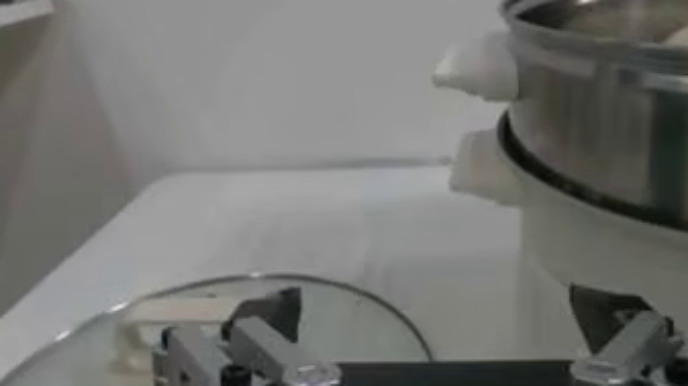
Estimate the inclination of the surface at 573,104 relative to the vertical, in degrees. approximately 4°
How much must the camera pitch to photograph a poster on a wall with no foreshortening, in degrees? approximately 24°
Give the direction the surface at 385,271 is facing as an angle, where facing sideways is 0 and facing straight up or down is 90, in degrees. approximately 90°
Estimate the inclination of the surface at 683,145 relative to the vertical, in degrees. approximately 2°
